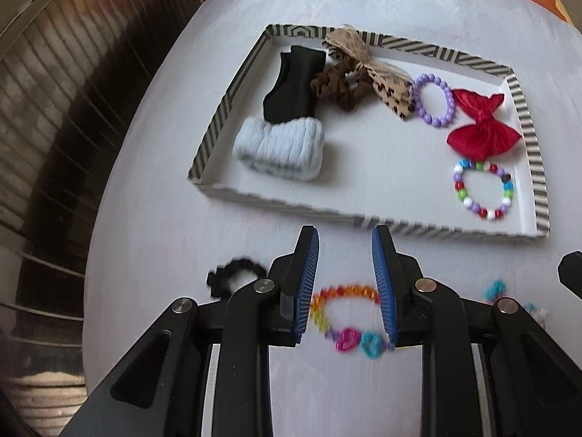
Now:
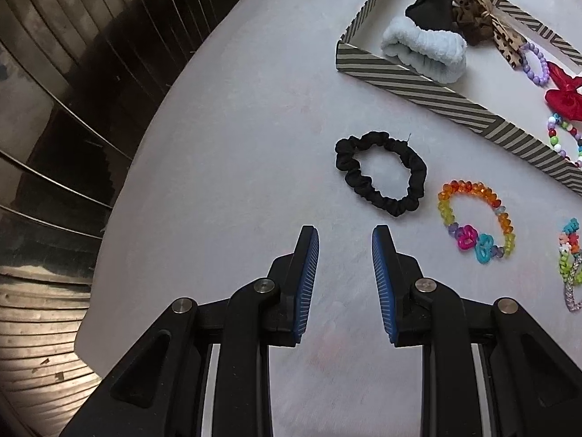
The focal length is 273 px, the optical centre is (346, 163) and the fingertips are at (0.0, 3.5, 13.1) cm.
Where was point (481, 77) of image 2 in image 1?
[357, 150]
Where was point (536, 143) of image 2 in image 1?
[416, 227]
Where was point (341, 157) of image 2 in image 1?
[214, 288]
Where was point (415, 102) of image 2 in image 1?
[279, 211]
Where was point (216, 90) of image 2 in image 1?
[118, 236]
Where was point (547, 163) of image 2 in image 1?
[445, 236]
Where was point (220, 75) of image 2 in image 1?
[121, 218]
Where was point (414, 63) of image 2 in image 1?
[271, 168]
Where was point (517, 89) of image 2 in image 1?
[409, 146]
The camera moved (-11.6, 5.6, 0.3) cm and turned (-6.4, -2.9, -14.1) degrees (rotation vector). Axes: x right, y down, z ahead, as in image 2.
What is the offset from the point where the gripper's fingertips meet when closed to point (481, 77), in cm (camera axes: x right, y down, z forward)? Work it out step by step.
In image 1: (357, 150)
Lens distortion: too large to triangulate
Depth ≈ 26.2 cm
Right of the camera ≈ 14.8 cm
Down from the camera ≈ -9.4 cm
From the fingertips = (right, down, depth) - fingertips = (14.8, -9.4, 26.2) - (0.0, 3.5, 13.1) = (14.8, -12.9, 13.1) cm
Between the fingers? no
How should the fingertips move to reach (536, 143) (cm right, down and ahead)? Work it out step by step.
In image 1: (416, 227)
Lens distortion: too large to triangulate
Depth ≈ 19.9 cm
Right of the camera ≈ 16.9 cm
Down from the camera ≈ -1.7 cm
From the fingertips = (right, down, depth) - fingertips = (16.9, -1.7, 19.9) - (0.0, 3.5, 13.1) = (16.9, -5.2, 6.8) cm
Between the fingers? no
